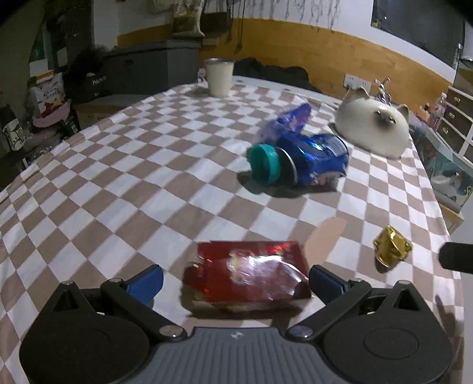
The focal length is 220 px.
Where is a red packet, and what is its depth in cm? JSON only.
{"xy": [235, 275], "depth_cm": 15.1}
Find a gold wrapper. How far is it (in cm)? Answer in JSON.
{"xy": [393, 247], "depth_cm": 18.3}
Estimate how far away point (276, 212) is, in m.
0.239
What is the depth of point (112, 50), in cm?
114.5
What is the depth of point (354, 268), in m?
0.191
